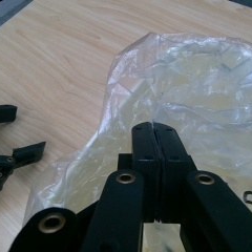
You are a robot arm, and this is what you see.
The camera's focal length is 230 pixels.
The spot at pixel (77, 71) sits 13.2 in from the camera.
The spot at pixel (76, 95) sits 12.5 in from the camera.
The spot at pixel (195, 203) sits 2.5 in from the camera.
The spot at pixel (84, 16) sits 15.3 in from the camera.
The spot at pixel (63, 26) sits 15.1 in from the camera.
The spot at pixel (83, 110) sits 12.0 in from the camera.
